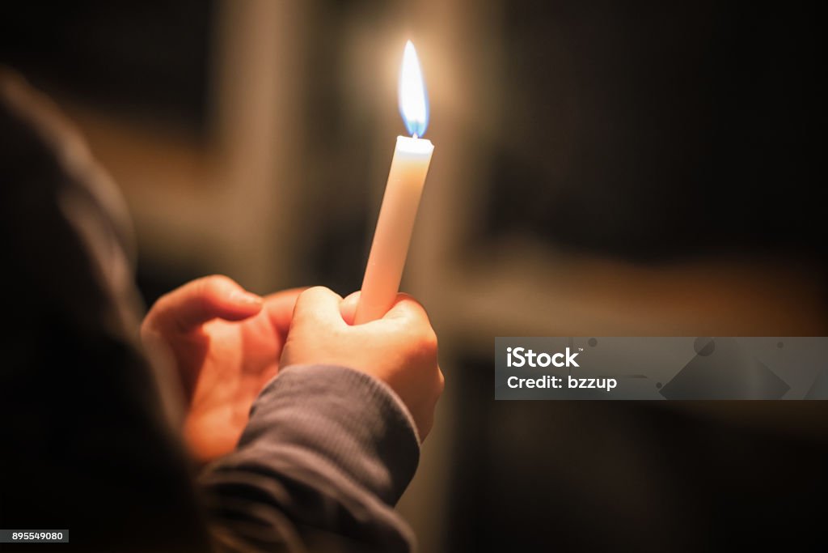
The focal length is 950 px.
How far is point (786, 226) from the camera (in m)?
0.69
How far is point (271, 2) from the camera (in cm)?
74.5
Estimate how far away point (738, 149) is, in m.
0.69
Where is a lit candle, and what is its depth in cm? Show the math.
Location: (399, 197)
Opposite edges: (374, 319), (409, 40)
Apparent span = sqrt((409 - 374)^2 + (319 - 40)^2) = 281 px
Actual span ≈ 15.5 cm
Distance from the camera = focal length * actual span / apparent span = 950 * 15.5 / 281 = 52.4 cm
